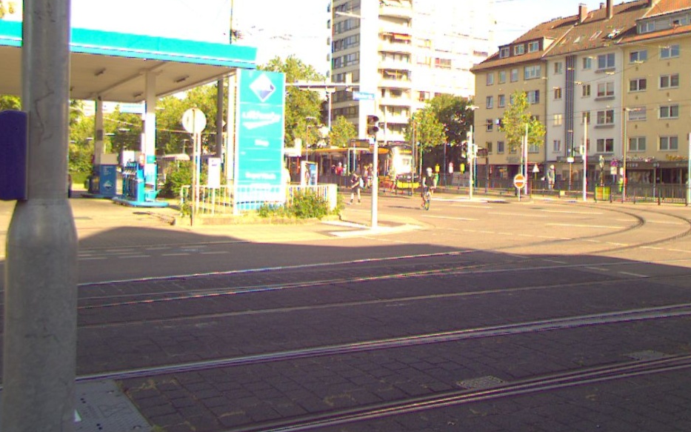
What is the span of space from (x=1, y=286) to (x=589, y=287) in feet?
21.5

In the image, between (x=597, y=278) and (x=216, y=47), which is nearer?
(x=597, y=278)

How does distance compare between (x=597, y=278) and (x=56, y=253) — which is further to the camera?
(x=56, y=253)

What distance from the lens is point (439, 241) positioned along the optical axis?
45.6 feet

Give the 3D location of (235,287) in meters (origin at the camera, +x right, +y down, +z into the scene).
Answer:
(-1.23, 0.76, 8.28)

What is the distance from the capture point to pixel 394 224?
1870 cm

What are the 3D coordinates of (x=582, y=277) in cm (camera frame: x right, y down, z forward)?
(297, 74, 916)

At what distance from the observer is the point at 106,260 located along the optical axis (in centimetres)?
1079

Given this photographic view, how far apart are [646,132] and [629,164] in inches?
192

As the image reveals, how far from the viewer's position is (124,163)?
89.4ft

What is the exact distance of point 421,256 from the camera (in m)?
11.4

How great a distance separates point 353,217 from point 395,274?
10.9 meters

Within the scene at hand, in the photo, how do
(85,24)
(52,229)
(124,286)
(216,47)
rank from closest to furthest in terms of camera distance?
(124,286)
(52,229)
(85,24)
(216,47)

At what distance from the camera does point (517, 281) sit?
29.5ft

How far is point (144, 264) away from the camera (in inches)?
407

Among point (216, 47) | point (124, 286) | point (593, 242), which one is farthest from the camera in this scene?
point (216, 47)

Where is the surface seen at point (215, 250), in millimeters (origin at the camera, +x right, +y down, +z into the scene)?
(-2193, 541, 12418)

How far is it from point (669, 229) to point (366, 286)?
11572 mm

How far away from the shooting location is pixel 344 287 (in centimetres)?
833

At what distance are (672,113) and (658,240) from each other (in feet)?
191

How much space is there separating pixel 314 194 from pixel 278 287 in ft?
38.4

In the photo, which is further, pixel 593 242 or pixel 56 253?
pixel 593 242

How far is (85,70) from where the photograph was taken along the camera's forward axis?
2777cm
